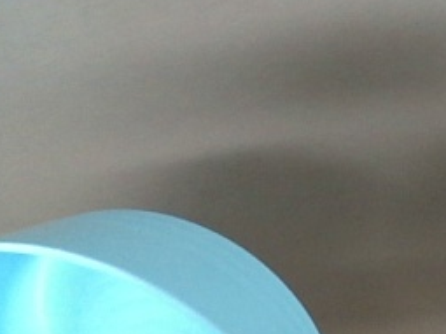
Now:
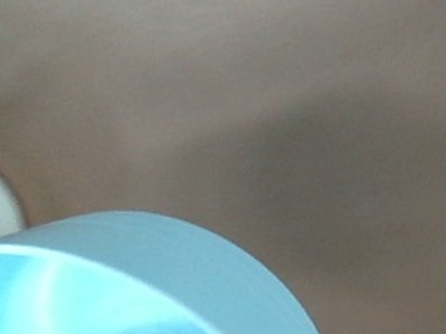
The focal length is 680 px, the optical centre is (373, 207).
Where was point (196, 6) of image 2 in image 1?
out of view
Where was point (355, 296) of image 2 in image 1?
out of view
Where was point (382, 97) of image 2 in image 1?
out of view
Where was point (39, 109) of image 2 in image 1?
out of view
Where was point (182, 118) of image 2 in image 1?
out of view
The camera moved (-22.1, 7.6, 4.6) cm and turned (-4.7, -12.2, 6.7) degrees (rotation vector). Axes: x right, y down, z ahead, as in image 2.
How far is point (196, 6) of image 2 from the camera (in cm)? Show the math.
In image 1: out of view, so can't triangulate
Estimated depth ≈ 36.8 cm
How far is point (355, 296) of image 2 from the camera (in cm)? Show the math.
In image 1: out of view, so can't triangulate
Estimated depth ≈ 41.9 cm
